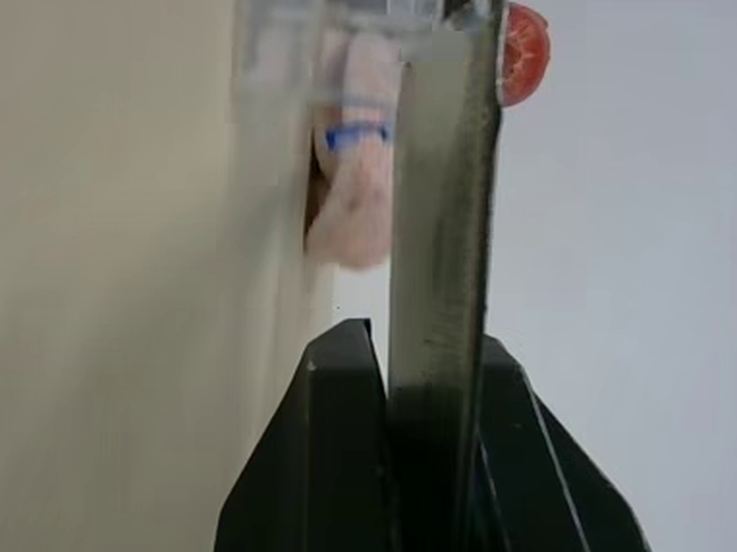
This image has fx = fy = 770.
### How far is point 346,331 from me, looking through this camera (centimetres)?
The camera is 8.7 cm from point 346,331.

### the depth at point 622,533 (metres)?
0.065 m from the camera.

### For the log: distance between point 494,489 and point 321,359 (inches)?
Around 0.9 in.

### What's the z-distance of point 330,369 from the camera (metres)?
0.077 m.

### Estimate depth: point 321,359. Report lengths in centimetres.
Somewhere near 7.8 cm.

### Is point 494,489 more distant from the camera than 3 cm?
yes

